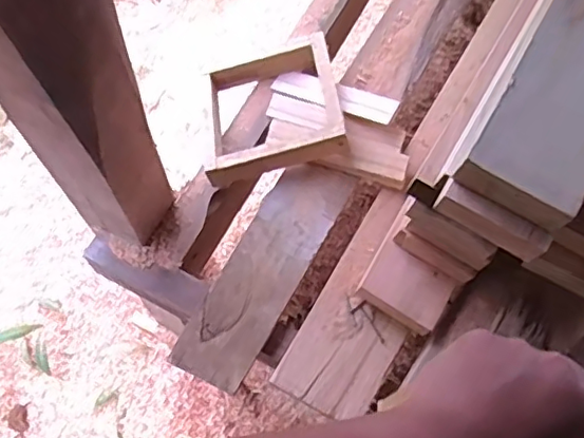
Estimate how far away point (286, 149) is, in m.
0.660
